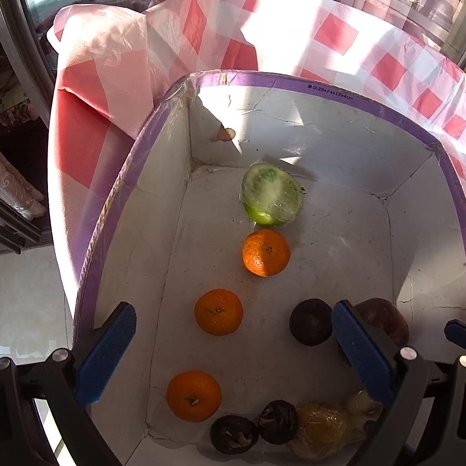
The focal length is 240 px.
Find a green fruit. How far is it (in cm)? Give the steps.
Pixel: (271, 195)
Edges: (241, 185), (302, 208)
Span in the image = sqrt((302 - 241)^2 + (208 - 185)^2) = 65 px
Actual span: about 5.9 cm
Distance = focal length * actual span / span in the image = 240 * 5.9 / 65 = 21.8 cm
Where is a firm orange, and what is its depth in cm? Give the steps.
Pixel: (265, 248)
Edges: (241, 253), (290, 253)
Span in the image = 290 - 241 = 49 px
Actual span: about 4.1 cm
Distance = focal length * actual span / span in the image = 240 * 4.1 / 49 = 20.1 cm
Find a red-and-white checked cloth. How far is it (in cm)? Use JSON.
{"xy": [119, 58], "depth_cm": 9.0}
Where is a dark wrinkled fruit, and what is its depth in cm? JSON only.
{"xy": [278, 423], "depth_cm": 14.9}
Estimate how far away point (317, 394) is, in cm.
18.1
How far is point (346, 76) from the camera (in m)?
0.288
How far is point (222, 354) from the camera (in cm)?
19.3
